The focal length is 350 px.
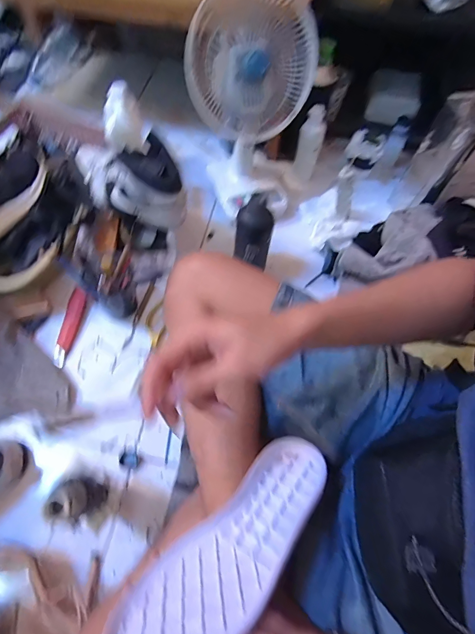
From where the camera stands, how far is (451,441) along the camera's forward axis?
337 millimetres

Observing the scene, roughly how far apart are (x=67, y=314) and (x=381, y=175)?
0.795 m

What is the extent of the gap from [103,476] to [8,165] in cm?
56.8

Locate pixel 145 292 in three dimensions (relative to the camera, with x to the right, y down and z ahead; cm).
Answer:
(-18.5, -4.7, 69.3)

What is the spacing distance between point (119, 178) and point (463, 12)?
2.392ft

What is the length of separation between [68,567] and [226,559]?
259 millimetres

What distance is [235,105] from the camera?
664 mm

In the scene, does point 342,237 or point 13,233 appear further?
point 342,237

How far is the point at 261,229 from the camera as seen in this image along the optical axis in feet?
2.052

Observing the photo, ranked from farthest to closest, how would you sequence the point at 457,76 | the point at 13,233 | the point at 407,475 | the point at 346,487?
the point at 457,76, the point at 13,233, the point at 346,487, the point at 407,475

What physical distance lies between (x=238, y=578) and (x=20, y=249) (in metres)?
0.601

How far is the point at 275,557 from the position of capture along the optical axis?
1.093 ft

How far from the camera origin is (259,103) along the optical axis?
2.169ft

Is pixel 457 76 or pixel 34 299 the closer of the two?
pixel 34 299

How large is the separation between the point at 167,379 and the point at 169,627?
21.9 centimetres

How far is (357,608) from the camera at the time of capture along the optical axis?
0.353 meters

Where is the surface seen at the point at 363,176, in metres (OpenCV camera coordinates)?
(0.301, -0.336, 0.880)

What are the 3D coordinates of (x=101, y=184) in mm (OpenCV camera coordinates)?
(-247, -236, 633)

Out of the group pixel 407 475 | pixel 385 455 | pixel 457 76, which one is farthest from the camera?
pixel 457 76

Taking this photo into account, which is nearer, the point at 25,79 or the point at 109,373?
the point at 109,373

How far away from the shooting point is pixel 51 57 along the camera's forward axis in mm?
992

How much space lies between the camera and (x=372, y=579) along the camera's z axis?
1.164 ft

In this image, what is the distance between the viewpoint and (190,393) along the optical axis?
279 millimetres
